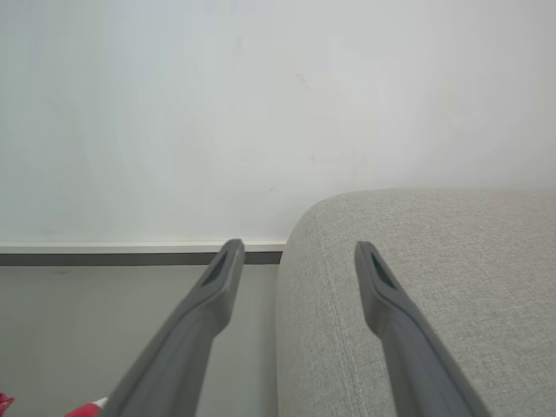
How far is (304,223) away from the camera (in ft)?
1.149

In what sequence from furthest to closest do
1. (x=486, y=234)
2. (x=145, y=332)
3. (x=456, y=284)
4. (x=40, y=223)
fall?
(x=40, y=223) → (x=145, y=332) → (x=486, y=234) → (x=456, y=284)

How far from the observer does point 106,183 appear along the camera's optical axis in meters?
0.602

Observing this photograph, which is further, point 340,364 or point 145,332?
point 145,332

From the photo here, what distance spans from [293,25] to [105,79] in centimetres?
32.4

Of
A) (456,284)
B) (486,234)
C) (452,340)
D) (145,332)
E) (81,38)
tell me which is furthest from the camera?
(145,332)

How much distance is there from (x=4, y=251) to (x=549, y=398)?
3.080 feet

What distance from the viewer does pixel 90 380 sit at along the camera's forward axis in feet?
1.535

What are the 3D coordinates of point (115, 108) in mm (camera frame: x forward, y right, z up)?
(528, -286, 176)

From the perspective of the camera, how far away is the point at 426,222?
270 millimetres

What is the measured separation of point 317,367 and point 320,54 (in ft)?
1.572

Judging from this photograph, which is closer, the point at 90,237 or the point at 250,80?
the point at 250,80

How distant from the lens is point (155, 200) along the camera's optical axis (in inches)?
24.59

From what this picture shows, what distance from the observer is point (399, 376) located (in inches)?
2.46

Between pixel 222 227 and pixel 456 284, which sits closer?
pixel 456 284

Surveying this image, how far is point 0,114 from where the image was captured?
52.6 cm

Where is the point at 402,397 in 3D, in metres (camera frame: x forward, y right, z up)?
(0.060, 0.029, -0.044)

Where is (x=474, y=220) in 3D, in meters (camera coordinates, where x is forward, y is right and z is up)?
(0.265, 0.196, -0.011)

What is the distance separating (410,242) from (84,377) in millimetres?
569

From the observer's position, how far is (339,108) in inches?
20.97

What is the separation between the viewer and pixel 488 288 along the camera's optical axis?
0.191 meters

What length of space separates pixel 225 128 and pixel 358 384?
0.488 m

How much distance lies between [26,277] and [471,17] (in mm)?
1040
